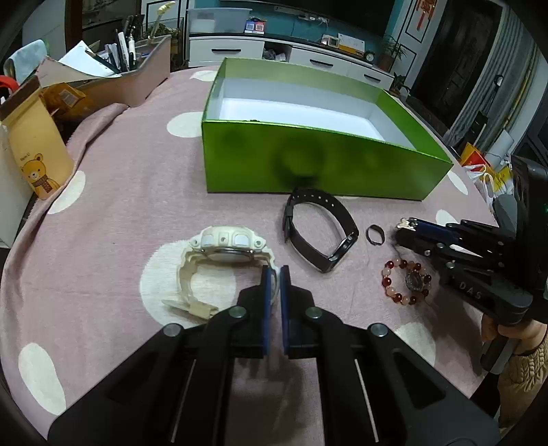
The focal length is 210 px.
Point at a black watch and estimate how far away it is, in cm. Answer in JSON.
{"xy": [324, 262], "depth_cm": 14.3}
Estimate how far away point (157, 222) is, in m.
0.157
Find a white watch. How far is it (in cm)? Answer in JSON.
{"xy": [218, 243], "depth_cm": 11.8}
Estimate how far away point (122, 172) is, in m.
0.179
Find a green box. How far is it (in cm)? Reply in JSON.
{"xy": [280, 126], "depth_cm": 13.5}
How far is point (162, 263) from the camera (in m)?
0.139
